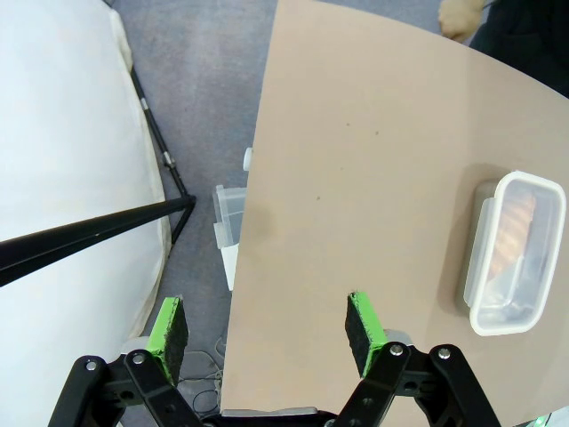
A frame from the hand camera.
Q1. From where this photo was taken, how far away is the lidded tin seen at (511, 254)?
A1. 36.1 cm.

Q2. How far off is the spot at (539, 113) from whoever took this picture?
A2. 33.9 cm.

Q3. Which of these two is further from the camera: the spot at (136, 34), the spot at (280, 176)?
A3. The spot at (136, 34).

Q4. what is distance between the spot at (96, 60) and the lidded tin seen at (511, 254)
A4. 119.6 cm.

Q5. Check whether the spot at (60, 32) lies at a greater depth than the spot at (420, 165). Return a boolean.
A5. True

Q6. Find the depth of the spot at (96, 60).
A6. 85.2 cm.

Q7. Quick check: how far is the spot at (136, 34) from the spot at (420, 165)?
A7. 131.6 cm.

